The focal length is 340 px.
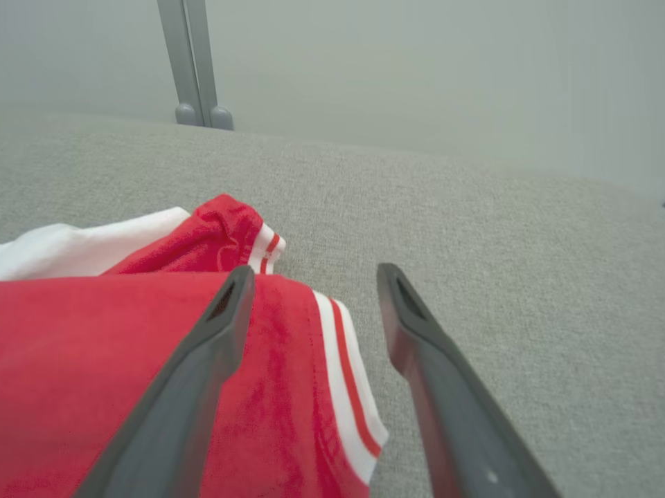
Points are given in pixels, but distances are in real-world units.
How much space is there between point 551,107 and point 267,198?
1.896 feet

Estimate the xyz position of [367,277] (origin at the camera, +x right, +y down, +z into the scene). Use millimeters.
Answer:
(20, 17, 203)

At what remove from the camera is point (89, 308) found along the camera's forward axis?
13.0cm

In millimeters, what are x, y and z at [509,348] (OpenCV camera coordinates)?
(91, 52, 185)

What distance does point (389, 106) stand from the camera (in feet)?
1.97

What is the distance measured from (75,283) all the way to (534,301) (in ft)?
0.79

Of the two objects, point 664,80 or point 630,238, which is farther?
point 664,80

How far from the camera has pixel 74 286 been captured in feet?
0.44

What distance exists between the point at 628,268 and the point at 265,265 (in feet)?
0.81

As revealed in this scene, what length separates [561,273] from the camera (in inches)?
9.05

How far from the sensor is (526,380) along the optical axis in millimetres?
174

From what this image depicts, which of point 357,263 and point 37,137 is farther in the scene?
point 37,137

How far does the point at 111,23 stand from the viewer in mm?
511

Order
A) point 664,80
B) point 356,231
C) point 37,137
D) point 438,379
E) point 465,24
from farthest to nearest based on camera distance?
point 664,80
point 465,24
point 37,137
point 356,231
point 438,379

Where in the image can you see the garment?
(32,360)

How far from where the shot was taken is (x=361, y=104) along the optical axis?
1.969ft

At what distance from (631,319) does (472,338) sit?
107mm

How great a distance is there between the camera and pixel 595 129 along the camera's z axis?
62.0 centimetres
